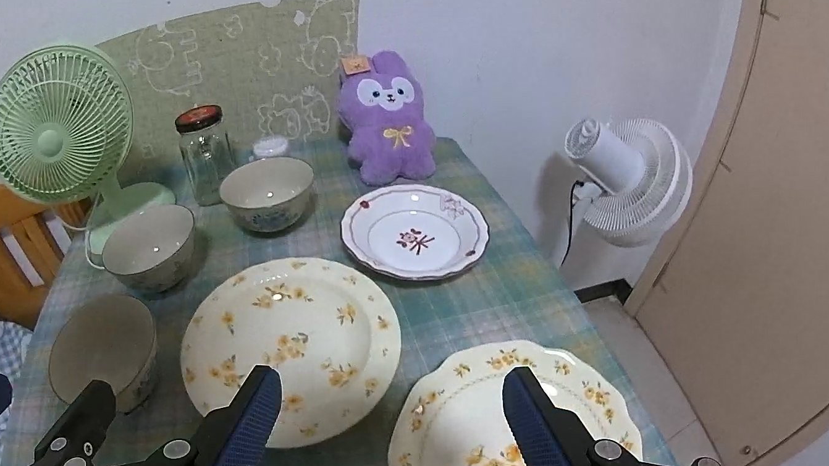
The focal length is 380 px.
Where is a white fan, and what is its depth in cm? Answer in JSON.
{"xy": [639, 188], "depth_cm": 61.7}
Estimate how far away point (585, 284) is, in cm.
126.1
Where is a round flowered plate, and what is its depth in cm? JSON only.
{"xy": [316, 319], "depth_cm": 37.4}
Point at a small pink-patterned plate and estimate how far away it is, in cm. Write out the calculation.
Position in the image: (401, 230)
Edge pixels: (341, 232), (488, 232)
Size in the image = 488 − 341 = 147 px
True size ≈ 17.3 cm
Depth = focal length × true size / size in the image = 380 × 17.3 / 147 = 44.7 cm
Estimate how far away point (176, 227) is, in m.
0.41
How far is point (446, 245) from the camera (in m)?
0.46
